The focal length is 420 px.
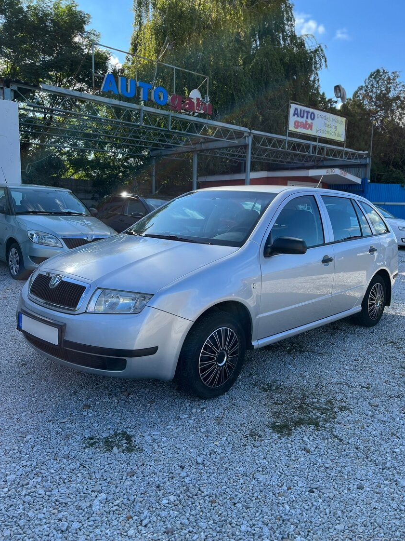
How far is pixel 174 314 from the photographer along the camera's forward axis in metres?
2.88

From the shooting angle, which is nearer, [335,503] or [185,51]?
[335,503]

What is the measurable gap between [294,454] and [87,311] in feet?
5.38

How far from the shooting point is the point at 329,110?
26662 mm

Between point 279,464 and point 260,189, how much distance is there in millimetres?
2581

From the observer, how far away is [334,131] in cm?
2022

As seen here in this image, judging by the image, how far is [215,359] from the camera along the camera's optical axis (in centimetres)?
318

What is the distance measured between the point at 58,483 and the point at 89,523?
14.3 inches

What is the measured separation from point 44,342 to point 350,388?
250 centimetres

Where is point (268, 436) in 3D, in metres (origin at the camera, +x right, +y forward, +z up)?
(0.44, 2.86, -1.11)

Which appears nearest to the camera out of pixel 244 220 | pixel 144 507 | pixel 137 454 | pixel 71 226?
pixel 144 507

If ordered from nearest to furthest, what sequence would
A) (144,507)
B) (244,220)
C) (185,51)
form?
(144,507) → (244,220) → (185,51)

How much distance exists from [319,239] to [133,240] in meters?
1.81

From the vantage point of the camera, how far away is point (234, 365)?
3.36 meters

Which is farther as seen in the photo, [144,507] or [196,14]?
[196,14]

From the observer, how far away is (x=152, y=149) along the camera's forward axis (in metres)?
21.5

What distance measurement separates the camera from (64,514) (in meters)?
2.13

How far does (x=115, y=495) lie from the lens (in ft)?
7.44

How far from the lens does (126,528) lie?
206cm

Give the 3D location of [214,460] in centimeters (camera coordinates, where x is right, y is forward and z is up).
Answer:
(7, 259, -115)

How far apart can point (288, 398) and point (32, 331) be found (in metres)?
2.06

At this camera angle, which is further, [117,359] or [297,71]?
[297,71]

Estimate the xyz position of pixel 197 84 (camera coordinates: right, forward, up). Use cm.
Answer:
(-24, 1898, 836)
